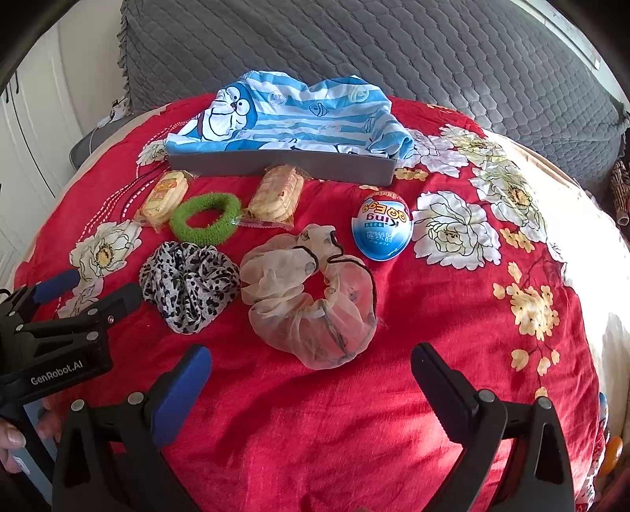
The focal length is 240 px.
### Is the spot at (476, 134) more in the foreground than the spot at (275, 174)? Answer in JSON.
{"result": false}

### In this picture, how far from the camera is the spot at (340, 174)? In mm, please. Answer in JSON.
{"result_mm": 257}

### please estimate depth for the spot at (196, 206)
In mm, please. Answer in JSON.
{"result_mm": 232}

